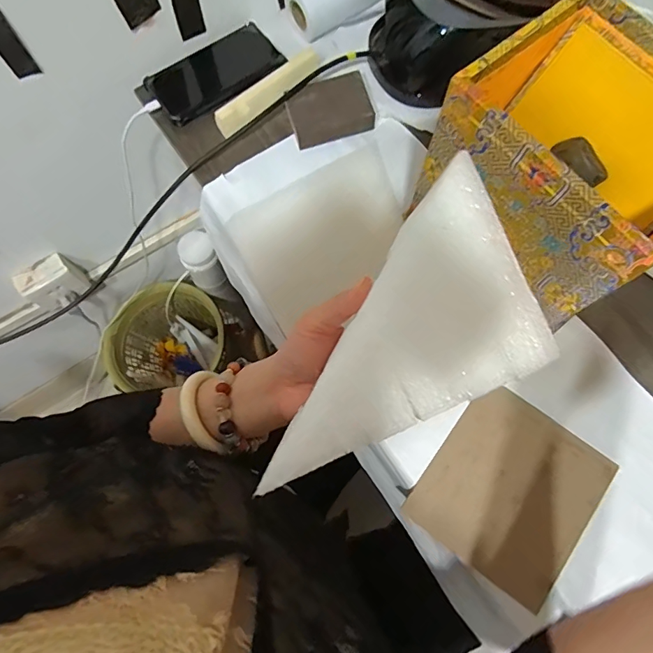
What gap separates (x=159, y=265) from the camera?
3.222ft

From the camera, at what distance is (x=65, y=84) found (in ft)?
1.826

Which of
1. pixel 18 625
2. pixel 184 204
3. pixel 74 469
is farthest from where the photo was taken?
pixel 184 204

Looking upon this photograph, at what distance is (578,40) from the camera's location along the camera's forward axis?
34.7 cm

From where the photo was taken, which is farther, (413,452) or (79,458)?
(413,452)

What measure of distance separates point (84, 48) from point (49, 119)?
10.0cm

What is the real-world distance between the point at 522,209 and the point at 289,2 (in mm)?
446

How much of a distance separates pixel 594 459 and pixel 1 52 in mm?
761

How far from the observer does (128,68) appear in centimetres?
57.4

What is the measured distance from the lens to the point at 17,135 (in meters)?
0.573

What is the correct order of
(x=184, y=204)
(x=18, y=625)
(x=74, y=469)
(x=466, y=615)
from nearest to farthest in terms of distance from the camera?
(x=18, y=625), (x=74, y=469), (x=466, y=615), (x=184, y=204)

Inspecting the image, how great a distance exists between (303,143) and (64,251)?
1.587ft

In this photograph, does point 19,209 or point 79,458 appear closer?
point 79,458

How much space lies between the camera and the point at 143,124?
0.648 m

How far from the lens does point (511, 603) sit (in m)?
0.453

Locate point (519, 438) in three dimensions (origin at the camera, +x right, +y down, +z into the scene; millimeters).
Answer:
(199, 116, 452)

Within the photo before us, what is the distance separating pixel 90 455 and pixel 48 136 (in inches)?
20.00

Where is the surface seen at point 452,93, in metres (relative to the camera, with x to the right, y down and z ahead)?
(0.090, -0.165, 0.323)

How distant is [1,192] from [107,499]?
563 mm

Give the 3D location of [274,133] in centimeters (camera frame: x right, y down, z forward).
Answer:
(-6.6, -24.5, 57.9)

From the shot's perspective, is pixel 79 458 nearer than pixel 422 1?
Yes

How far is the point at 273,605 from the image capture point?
10.09 inches

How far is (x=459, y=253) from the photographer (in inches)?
8.03
